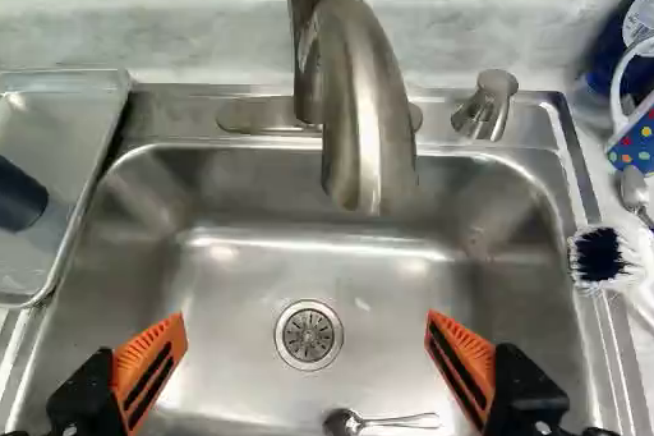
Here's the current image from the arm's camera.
Which horizontal direction in the image must a gripper holding the faucet go to deliver it to the soap pump, left or right?
Answer:
Right
In image pixel coordinates, with x growing rightward, does the soap pump have a larger x value than the faucet?
Answer:
Yes
Reading the photo left to right like a line of English text, do you come to the metal tray near <23, 123> after or before the photo's centre?
Answer:
Before
A person stands in front of the camera, facing it. Which of their hands, right or left, is farther from the metal tray near <23, 123>?
Answer:
Left
If a depth map placed the drain at the distance where the faucet really is, would the mapped distance for the drain be too low or too high?
Answer:
Too low
